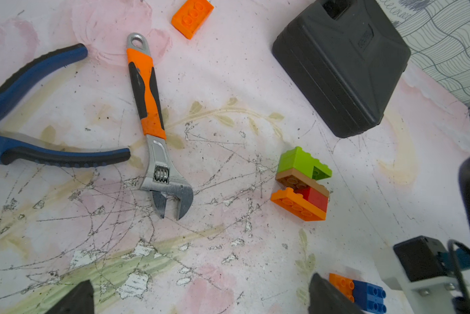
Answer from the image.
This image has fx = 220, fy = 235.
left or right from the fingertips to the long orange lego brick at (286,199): right
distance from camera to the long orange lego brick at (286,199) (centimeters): 27.6
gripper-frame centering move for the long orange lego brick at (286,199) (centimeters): right: 10.3 and down: 7.0
